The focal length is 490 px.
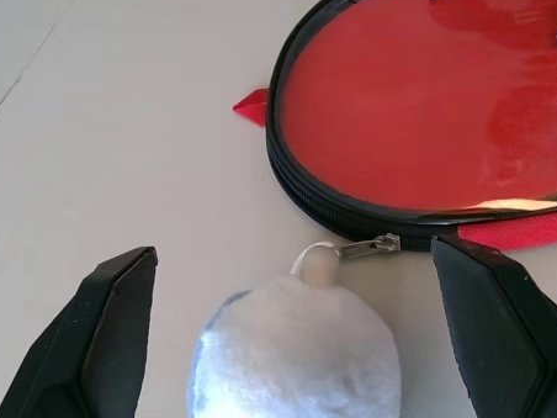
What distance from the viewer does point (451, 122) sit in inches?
8.88

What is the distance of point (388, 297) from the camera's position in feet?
0.668

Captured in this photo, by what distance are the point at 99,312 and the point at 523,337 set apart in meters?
0.076

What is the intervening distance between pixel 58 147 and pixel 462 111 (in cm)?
25.6

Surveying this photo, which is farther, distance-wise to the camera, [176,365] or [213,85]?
[213,85]

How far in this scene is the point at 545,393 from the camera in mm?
78

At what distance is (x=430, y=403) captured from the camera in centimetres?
17.7

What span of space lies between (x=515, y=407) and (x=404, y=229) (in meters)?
0.125

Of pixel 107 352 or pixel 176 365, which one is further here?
pixel 176 365

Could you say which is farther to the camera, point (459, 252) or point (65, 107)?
point (65, 107)

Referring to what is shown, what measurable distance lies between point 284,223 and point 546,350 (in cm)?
16.6

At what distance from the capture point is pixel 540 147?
0.204 meters

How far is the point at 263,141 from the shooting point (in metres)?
0.271

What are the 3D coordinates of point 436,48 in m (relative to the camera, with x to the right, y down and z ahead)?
(0.078, -0.079, 0.250)

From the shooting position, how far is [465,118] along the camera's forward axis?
0.735 feet

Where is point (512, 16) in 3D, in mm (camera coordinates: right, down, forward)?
(112, -92, 245)

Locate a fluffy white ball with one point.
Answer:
[295, 364]

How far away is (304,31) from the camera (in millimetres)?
283
